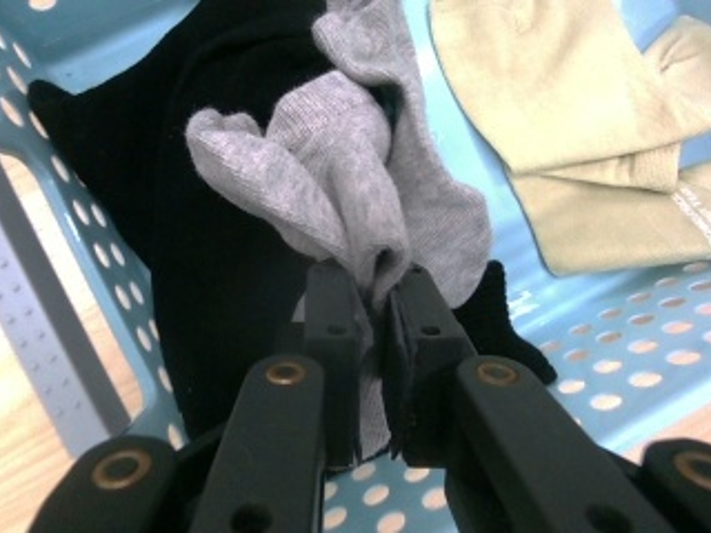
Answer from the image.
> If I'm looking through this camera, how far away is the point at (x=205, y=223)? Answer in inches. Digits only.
6.9
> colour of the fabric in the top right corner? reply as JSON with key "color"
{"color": "beige"}
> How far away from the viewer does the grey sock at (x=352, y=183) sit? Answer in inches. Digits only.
4.2
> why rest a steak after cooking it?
So it keeps its juices
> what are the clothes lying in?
A plastic basket with holes
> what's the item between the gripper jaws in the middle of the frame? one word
Sock
